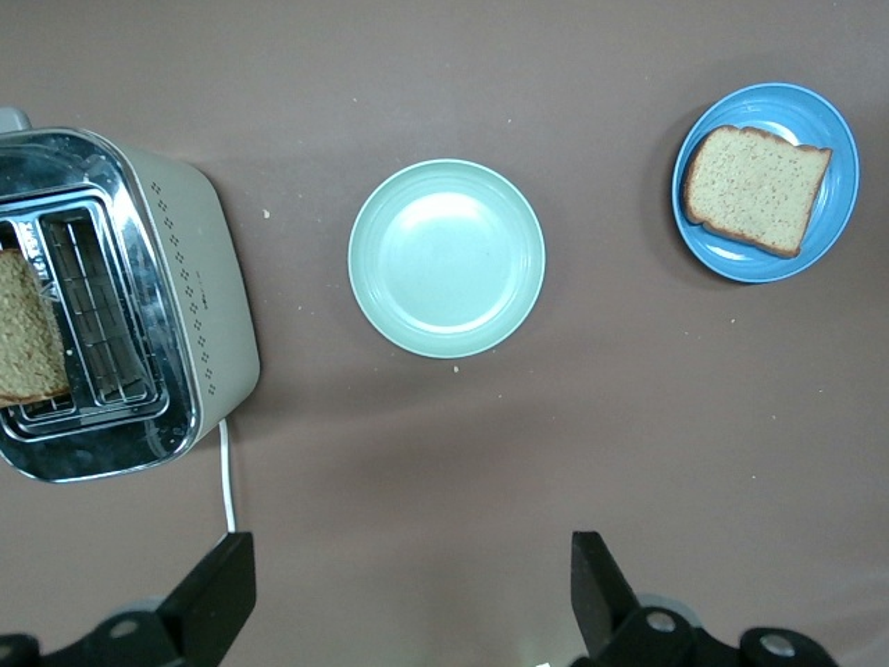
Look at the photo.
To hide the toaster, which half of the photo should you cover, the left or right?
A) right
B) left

B)

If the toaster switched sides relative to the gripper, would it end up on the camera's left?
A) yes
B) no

B)

